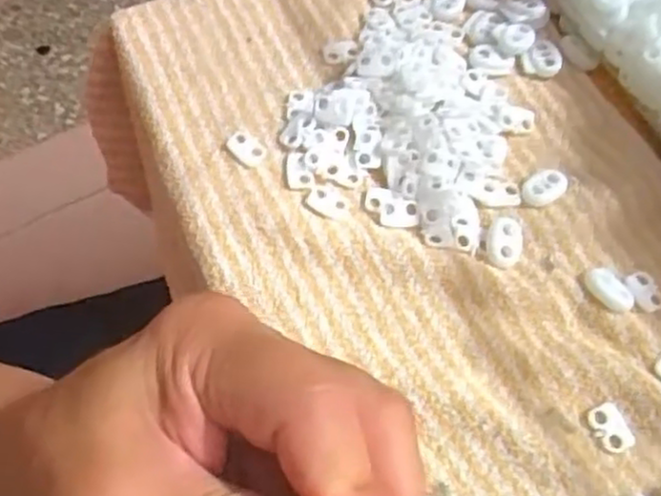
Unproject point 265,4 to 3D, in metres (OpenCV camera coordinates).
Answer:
(-0.034, -0.128, 0.376)

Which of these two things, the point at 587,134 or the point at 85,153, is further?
the point at 85,153

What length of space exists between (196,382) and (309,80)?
8.87 inches

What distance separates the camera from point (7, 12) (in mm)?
1013

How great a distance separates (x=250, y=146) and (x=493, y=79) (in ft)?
0.417

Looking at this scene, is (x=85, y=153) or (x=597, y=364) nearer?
(x=597, y=364)

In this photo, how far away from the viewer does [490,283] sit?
1.020 feet

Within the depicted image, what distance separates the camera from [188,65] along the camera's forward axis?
0.355 meters

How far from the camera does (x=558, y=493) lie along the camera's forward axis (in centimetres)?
27.7

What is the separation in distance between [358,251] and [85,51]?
800 mm

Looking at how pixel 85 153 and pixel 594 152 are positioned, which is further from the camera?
pixel 85 153

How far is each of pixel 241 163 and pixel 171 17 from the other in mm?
98

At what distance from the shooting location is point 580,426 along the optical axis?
29.0cm

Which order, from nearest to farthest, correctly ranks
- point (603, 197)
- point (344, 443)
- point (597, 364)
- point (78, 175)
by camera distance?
point (344, 443) < point (597, 364) < point (603, 197) < point (78, 175)

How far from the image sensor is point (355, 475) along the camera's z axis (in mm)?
150

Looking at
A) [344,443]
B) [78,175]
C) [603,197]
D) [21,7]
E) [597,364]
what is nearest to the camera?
[344,443]

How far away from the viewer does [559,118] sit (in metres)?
0.357

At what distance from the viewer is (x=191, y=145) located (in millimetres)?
334

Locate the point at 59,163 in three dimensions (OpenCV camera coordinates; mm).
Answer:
(-344, -107, 898)

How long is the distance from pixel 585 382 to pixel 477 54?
0.557 feet

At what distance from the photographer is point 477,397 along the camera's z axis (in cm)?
28.9

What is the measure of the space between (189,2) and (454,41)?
5.49 inches

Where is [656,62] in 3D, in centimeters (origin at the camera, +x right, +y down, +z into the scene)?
(14.7, -8.4, 33.1)
